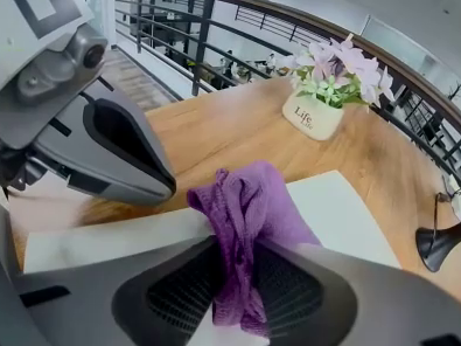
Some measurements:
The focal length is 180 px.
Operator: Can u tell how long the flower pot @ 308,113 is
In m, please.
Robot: I make the flower pot @ 308,113 about 0.119m.
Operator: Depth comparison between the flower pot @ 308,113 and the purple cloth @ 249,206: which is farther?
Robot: The flower pot.
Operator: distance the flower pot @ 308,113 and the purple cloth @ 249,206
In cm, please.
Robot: roughly 28.9cm
